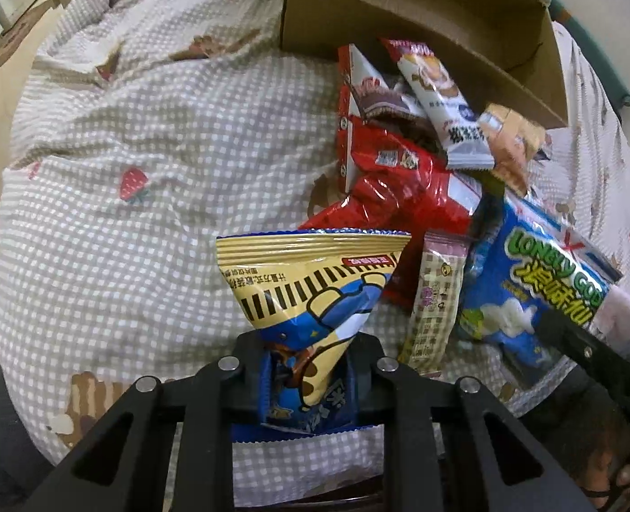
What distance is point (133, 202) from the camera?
5.72 inches

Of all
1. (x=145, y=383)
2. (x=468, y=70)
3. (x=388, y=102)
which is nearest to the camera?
(x=145, y=383)

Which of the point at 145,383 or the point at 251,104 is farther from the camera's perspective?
the point at 251,104

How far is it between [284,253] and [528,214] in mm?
153

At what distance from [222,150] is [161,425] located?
152mm

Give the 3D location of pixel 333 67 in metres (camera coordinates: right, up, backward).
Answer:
(0.017, 0.157, -0.191)

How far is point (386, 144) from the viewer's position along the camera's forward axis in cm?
13.4

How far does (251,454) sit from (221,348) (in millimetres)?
65

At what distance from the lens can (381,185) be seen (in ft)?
0.444

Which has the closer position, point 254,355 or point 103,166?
point 254,355

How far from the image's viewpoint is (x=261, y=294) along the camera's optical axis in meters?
0.081

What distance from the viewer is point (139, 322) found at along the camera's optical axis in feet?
0.430

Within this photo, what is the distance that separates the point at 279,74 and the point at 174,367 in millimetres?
213

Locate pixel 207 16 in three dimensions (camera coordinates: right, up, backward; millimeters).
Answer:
(-102, 229, -174)

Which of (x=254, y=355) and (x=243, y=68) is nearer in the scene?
(x=254, y=355)

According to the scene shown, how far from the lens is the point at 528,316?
0.136m

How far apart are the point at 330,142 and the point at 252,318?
14.0 cm

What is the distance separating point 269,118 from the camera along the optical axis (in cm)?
16.7

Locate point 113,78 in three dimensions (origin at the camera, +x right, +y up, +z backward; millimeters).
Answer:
(-176, 153, -154)

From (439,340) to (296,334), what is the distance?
4.32 inches

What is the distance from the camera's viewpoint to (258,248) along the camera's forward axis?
0.278ft

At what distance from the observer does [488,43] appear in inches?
8.74

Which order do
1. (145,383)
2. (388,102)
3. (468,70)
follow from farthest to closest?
(468,70) > (388,102) > (145,383)
